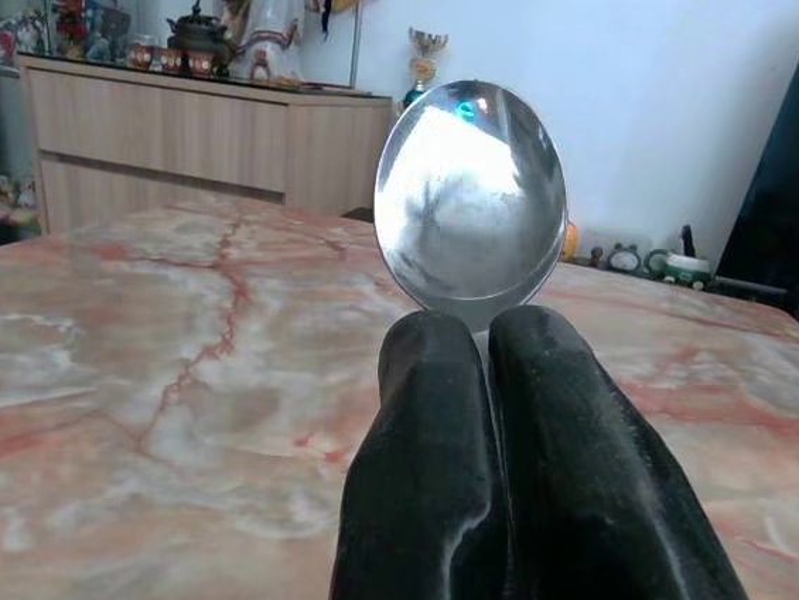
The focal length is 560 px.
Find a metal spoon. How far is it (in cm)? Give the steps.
Position in the image: (471, 201)
Endpoints: (382, 157), (560, 246)
Size in pixels = sqrt((560 - 382)^2 + (246 - 157)^2) = 199 px
Actual size ≈ 4.1 cm
Distance = focal length * actual size / size in pixels = 560 * 4.1 / 199 = 11.5 cm
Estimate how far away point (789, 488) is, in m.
0.370
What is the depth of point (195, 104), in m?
1.017
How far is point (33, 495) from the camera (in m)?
0.278
